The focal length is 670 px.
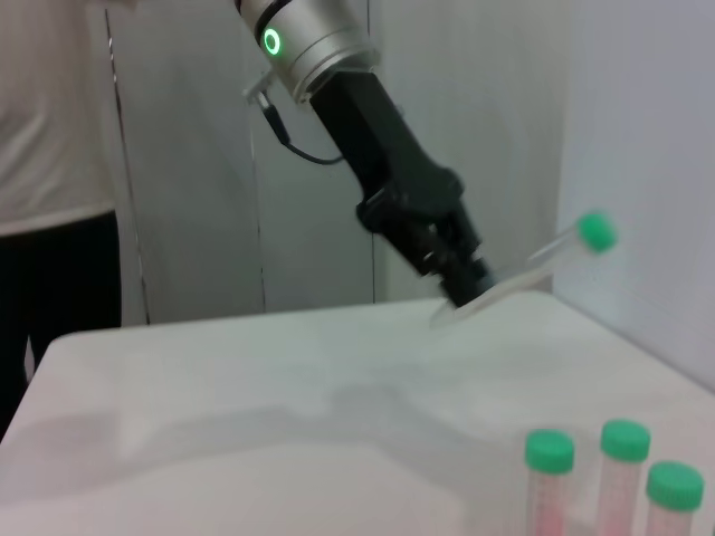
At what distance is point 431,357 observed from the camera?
675 mm

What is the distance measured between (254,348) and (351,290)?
1333 mm

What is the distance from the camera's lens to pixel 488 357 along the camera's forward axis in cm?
67.8

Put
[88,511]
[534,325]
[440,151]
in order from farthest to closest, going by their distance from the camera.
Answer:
[440,151] > [534,325] > [88,511]

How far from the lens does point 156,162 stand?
1931mm

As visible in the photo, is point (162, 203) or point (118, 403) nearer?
point (118, 403)

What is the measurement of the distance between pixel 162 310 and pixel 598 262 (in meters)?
1.56

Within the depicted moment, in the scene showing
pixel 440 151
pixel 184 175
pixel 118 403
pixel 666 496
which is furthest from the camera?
pixel 184 175

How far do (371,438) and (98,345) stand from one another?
12.68 inches

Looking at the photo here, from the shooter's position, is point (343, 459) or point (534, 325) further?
point (534, 325)

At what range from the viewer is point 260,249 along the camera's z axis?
2006 mm

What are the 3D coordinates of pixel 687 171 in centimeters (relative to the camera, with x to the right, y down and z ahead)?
(30.1, -9.2, 63.7)

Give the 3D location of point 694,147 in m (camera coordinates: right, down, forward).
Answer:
(0.303, -0.112, 0.628)

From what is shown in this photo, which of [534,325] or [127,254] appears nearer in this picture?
[534,325]

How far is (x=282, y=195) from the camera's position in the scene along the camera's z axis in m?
1.96

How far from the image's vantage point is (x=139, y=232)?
6.536 feet

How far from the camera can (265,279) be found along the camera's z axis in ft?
6.67

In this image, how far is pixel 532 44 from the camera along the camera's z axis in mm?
1042

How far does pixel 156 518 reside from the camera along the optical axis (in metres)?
0.43

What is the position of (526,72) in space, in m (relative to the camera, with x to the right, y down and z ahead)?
(0.252, -0.309, 1.061)

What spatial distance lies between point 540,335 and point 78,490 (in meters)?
0.48

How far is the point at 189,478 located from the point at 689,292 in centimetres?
47.6

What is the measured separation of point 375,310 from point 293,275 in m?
1.25
